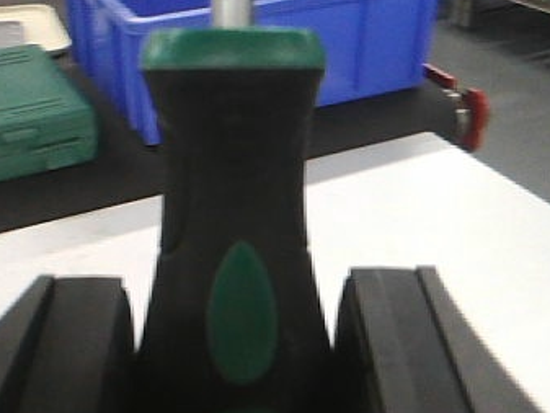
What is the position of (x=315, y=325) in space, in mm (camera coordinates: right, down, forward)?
(5, 15, 108)

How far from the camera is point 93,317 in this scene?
0.102 meters

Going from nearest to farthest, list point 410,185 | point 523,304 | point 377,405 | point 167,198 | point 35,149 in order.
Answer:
point 377,405
point 167,198
point 523,304
point 35,149
point 410,185

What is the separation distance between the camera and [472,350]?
0.097 metres

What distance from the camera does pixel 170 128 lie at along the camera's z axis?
0.348ft

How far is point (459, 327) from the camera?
0.102 metres

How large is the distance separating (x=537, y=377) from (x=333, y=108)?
0.500m

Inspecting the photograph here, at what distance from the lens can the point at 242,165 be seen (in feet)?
0.342

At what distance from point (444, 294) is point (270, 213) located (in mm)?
25

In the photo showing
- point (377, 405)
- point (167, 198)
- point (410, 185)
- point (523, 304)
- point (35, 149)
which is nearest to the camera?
point (377, 405)

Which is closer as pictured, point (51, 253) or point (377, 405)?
point (377, 405)

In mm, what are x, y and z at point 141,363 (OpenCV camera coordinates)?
(-17, 20, 105)

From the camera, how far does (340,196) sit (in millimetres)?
976

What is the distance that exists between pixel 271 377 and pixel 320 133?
95.9 cm

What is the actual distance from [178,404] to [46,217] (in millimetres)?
855

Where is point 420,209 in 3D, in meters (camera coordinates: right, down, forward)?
(0.170, 0.003, 0.956)

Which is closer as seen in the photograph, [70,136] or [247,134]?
[247,134]

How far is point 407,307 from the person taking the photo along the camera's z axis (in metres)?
0.103

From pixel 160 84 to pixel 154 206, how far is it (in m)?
0.860

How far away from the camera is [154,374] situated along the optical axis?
0.104m

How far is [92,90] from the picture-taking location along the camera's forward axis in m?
1.122

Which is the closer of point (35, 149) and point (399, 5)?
point (35, 149)

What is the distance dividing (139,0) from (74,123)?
1.214ft
